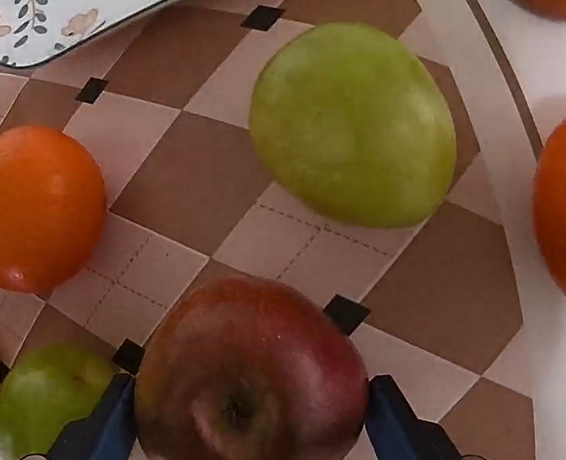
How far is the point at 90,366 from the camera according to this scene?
12.8cm

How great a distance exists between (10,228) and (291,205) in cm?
9.4

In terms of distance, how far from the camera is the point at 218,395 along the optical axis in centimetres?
8.3

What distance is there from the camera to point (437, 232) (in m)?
0.129

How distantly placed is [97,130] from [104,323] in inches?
3.21

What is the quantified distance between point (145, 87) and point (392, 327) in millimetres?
132

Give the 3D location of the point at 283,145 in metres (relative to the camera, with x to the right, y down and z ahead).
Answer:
(0.000, -0.020, 0.101)

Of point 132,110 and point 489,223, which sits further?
point 132,110

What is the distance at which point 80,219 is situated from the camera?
0.132 meters

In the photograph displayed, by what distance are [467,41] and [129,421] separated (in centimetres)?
16.4

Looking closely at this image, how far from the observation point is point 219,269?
0.472ft

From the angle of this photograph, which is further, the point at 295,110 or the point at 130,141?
the point at 130,141

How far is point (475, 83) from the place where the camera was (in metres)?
0.131

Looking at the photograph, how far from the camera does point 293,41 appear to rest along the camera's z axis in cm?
10.2

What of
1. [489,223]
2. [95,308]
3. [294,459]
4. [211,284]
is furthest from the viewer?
[95,308]

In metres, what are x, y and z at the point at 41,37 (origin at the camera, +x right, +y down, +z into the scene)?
(-0.114, -0.098, 0.166)

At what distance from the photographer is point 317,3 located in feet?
0.486

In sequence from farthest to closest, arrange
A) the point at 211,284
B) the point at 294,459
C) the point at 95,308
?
the point at 95,308 → the point at 211,284 → the point at 294,459

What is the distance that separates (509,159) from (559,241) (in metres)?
0.039

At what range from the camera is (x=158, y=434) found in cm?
8.6

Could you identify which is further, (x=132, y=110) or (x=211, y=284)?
(x=132, y=110)

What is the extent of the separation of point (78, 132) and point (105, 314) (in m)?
0.081

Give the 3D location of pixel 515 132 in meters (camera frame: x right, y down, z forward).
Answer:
(0.080, -0.035, 0.126)
